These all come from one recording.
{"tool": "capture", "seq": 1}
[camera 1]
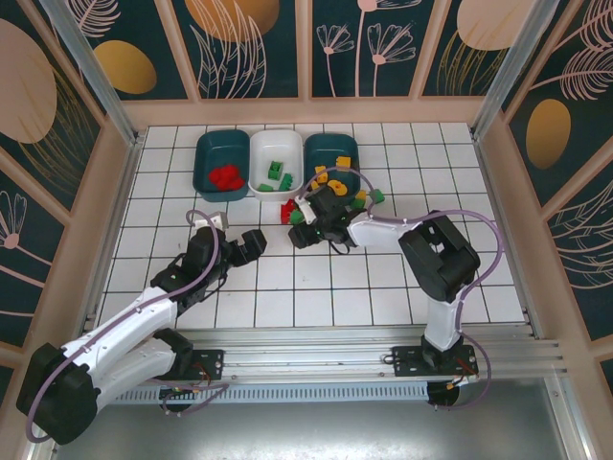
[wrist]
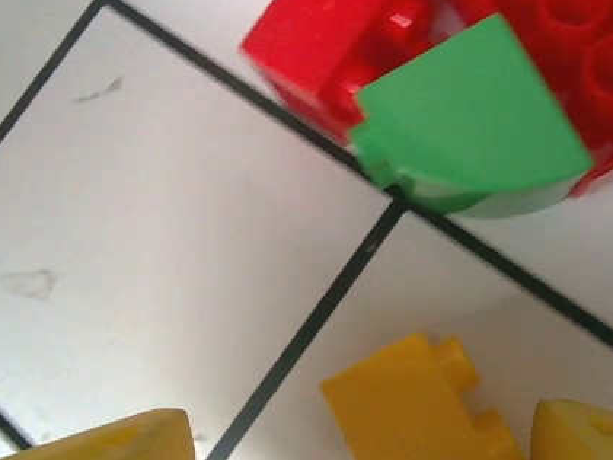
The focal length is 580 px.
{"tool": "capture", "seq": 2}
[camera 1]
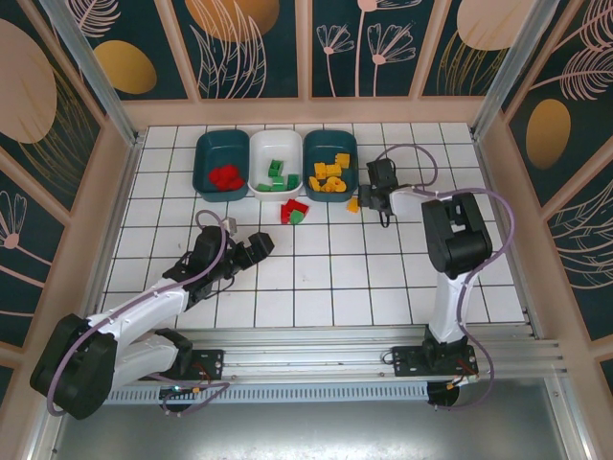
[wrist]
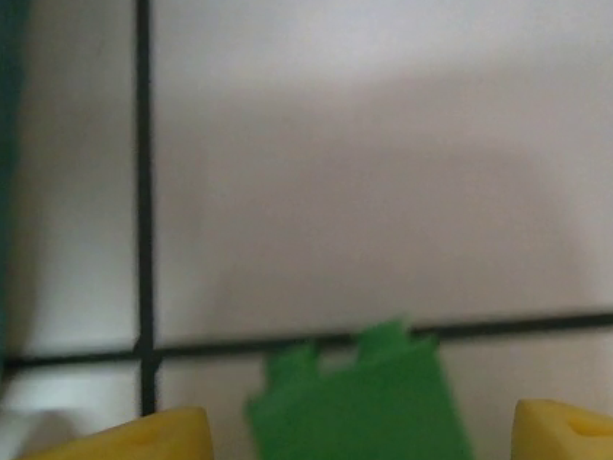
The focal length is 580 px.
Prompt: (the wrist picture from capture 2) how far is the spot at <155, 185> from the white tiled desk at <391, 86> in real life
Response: 4.9 cm

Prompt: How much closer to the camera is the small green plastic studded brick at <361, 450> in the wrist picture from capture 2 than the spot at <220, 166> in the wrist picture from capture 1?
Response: 6.3 cm

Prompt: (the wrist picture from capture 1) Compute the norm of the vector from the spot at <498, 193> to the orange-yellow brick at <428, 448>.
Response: 4.9 cm

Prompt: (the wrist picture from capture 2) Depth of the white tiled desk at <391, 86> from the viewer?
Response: 11.0 cm

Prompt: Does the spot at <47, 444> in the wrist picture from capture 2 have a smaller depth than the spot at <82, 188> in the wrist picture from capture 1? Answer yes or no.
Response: yes

